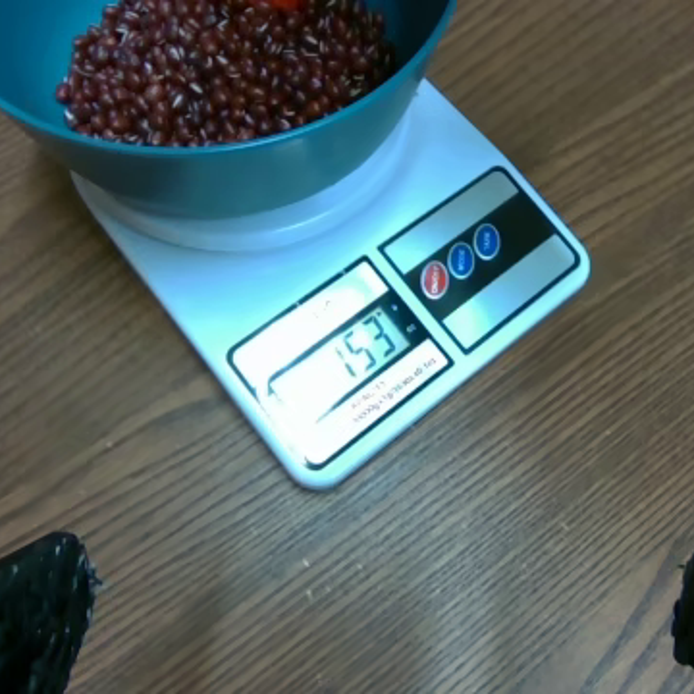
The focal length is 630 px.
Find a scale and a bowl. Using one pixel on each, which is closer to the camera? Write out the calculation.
Scale: at (346, 299), depth ≈ 24.2 cm
Bowl: at (2, 39), depth ≈ 20.8 cm
Depths: 20.8 < 24.2
Closer to the camera: bowl
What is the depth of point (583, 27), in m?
0.330
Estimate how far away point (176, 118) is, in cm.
22.6
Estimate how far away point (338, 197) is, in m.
0.234
